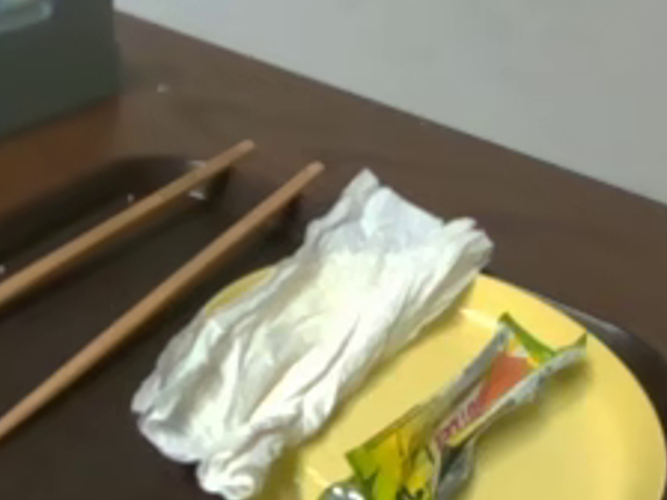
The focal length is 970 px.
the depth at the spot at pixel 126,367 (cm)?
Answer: Approximately 37.5 centimetres.
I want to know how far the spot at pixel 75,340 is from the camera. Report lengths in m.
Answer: It's roughly 0.385 metres from the lens.
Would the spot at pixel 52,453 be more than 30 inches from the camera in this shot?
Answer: No.
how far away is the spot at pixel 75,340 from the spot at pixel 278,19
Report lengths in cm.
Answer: 34.7 centimetres
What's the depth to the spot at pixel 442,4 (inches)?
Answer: Close to 24.1 inches.
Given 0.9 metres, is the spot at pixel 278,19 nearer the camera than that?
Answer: Yes.
